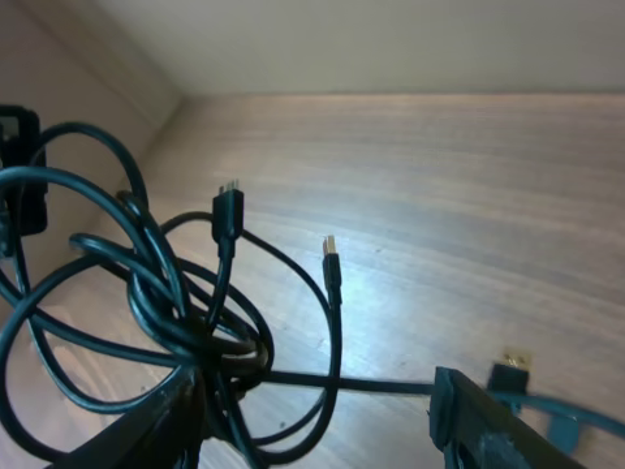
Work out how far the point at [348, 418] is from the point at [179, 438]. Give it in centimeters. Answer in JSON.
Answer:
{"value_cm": 37.3}
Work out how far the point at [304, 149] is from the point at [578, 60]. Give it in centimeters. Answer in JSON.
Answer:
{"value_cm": 39.1}
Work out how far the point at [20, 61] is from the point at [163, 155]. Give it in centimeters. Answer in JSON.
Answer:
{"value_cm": 30.8}
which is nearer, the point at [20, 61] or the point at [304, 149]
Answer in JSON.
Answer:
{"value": "point at [304, 149]"}
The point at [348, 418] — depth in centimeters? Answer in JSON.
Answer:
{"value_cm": 41.7}
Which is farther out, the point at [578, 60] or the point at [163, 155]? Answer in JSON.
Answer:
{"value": "point at [163, 155]"}
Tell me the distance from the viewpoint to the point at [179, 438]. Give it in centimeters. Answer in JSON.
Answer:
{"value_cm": 7.9}
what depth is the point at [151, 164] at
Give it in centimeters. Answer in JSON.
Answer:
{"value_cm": 96.4}
